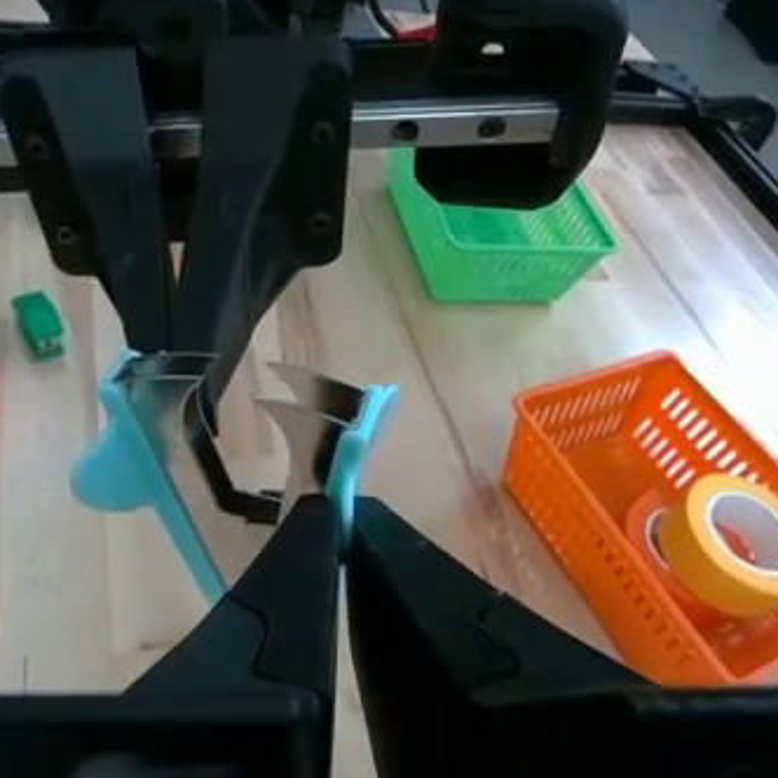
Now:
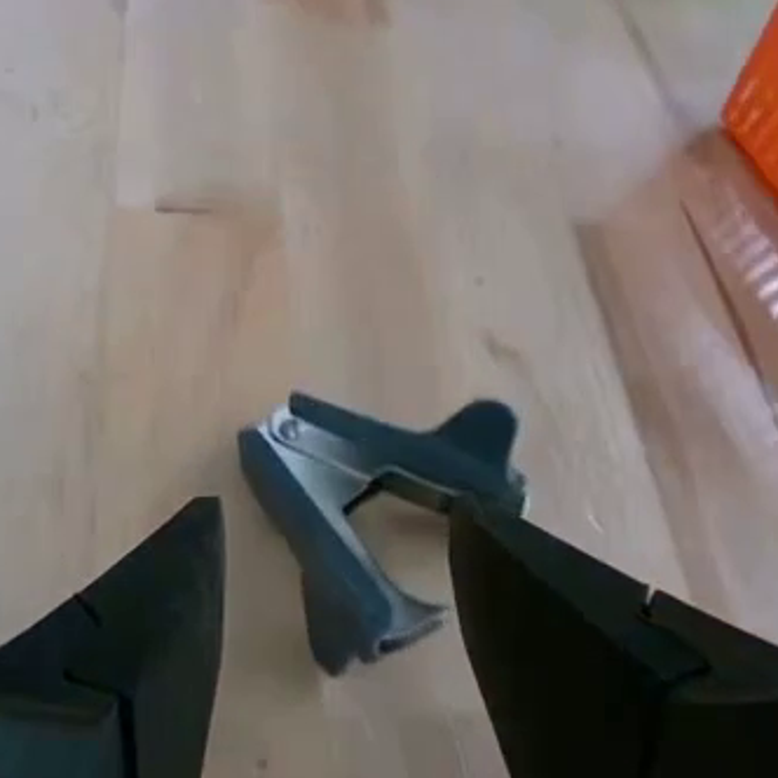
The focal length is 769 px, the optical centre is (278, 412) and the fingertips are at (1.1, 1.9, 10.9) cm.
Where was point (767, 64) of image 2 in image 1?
[517, 463]
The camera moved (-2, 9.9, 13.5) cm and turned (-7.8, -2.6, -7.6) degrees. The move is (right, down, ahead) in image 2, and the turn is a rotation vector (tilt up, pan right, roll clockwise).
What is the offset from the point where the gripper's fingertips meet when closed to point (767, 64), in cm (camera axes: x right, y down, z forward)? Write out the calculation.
In image 1: (517, 463)
Lens distortion: small
Without the rotation = (517, 463) rotated by (7.8, 2.6, 7.6) degrees = (553, 392)
Disparity in y = 392 - 64 = 328 px
Pixels from centre = 392 - 412 = -20 px
Depth = (focal length × move down - pixels from centre × move ahead) / disparity = (769 × 9.9 - (-20) × 13.5) / 328 = (7613.1 - (-270)) / 328 = 7883.1 / 328 = 24.0 cm
Right of the camera ≈ 15.5 cm
Down from the camera ≈ -11.0 cm
Offset = (right, down, depth) - fingertips = (15.5, -11.0, 24.0) - (1.1, 1.9, 10.9) = (14.4, -12.9, 13.1) cm
Between the fingers? no
